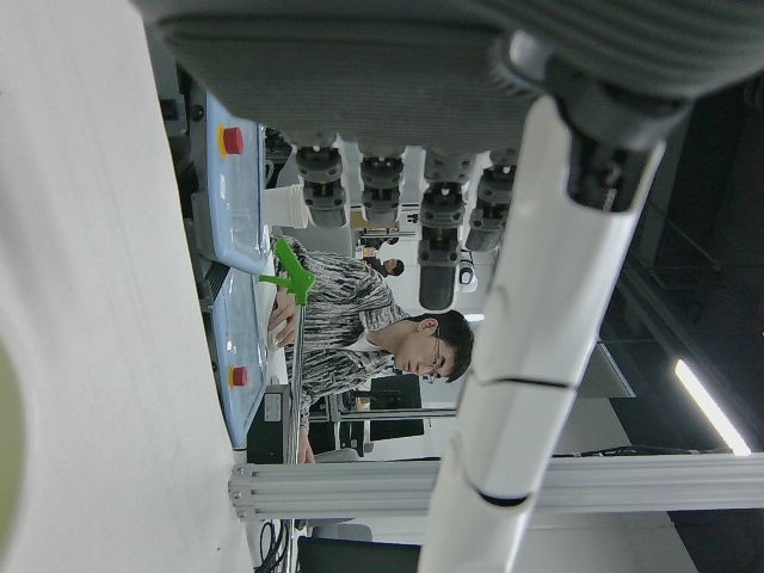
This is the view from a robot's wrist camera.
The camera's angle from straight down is 89 degrees.
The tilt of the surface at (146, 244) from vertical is 90 degrees.
